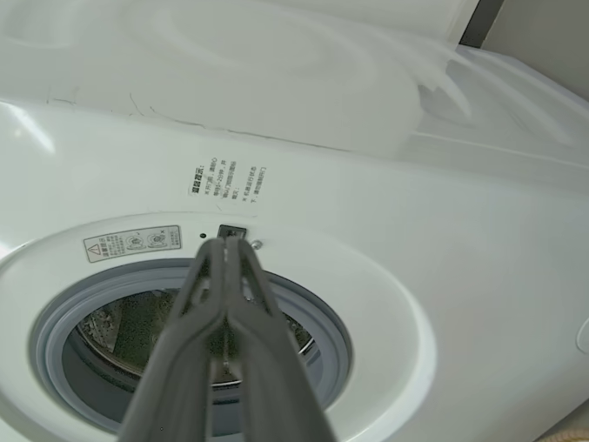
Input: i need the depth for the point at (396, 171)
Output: 30.7 centimetres
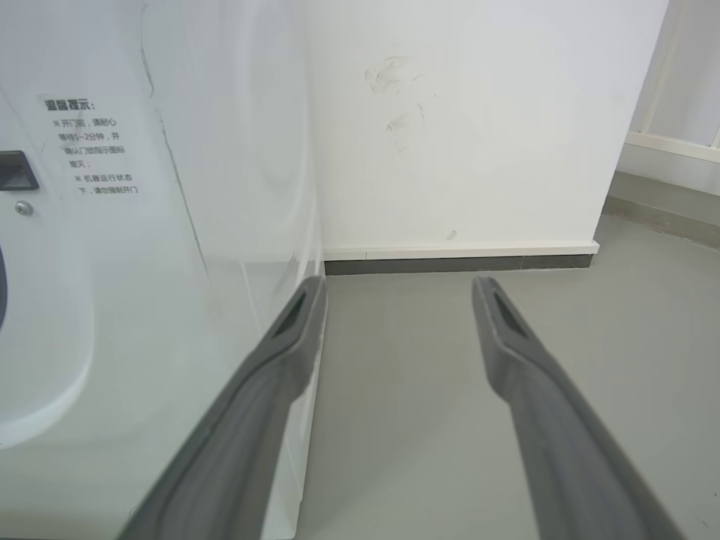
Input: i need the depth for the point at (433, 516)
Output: 48.3 centimetres
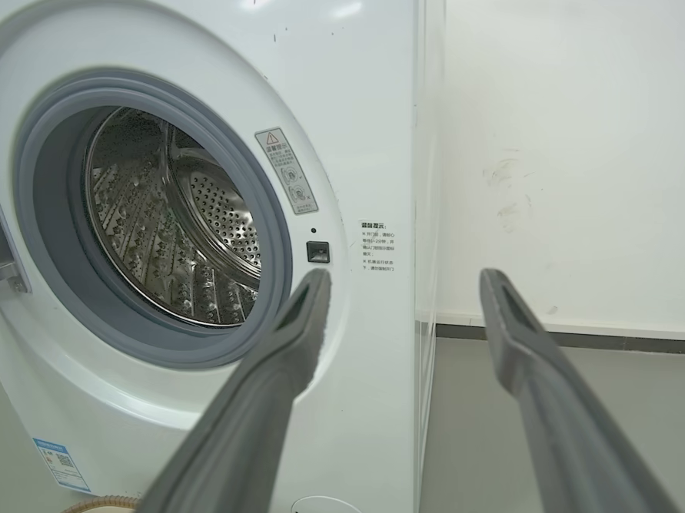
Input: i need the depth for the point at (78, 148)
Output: 50.8 centimetres
